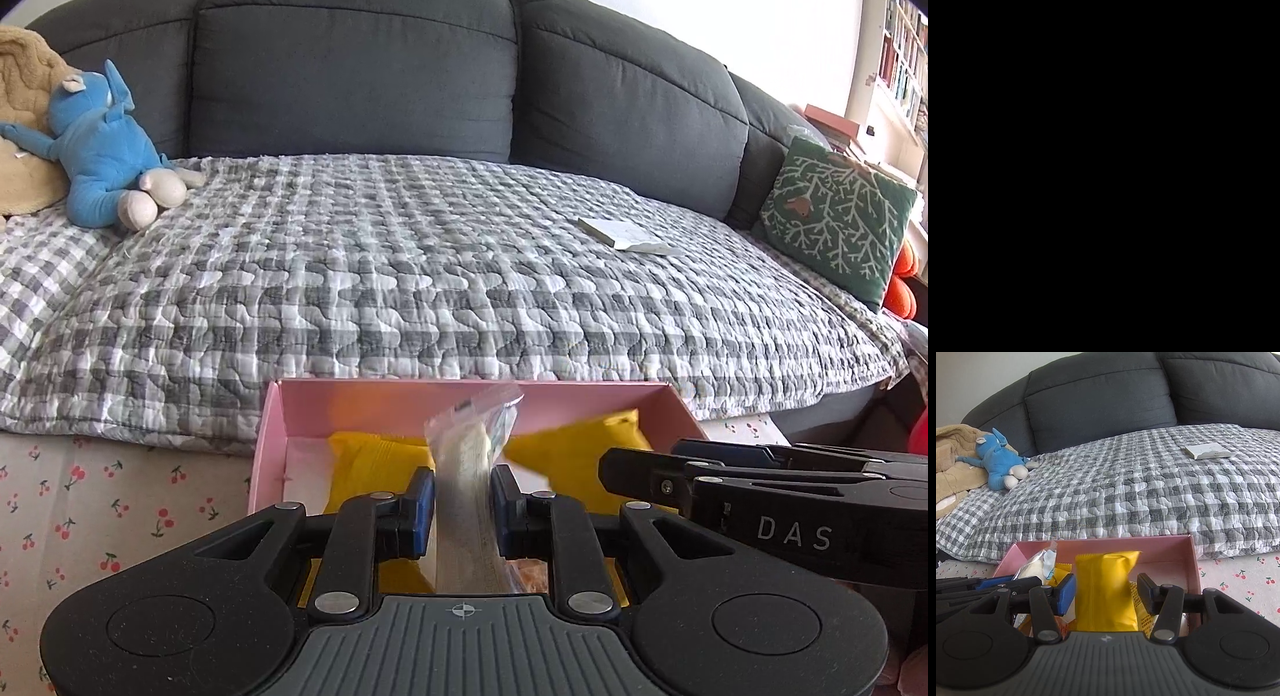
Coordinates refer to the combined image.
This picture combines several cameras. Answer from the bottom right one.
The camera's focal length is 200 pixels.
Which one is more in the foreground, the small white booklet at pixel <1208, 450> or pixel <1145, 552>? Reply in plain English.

In the depth comparison of the small white booklet at pixel <1208, 450> and pixel <1145, 552>, the closer one is pixel <1145, 552>.

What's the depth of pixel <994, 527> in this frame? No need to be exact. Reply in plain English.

The distance between the camera and pixel <994, 527> comes out to 355 millimetres.

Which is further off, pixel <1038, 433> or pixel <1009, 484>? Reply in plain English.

Between pixel <1038, 433> and pixel <1009, 484>, the one lying at greater depth is pixel <1038, 433>.

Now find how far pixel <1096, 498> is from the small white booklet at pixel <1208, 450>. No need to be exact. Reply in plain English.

Measured point to point, the small white booklet at pixel <1208, 450> and pixel <1096, 498> are 224 millimetres apart.

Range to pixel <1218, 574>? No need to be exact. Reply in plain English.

From the lens, pixel <1218, 574> is about 211 millimetres away.

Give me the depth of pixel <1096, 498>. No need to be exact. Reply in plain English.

The distance from the camera to pixel <1096, 498> is 302 millimetres.

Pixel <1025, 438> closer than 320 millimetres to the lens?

No

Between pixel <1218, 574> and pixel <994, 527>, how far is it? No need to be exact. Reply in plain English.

Pixel <994, 527> and pixel <1218, 574> sit about 400 millimetres from each other.

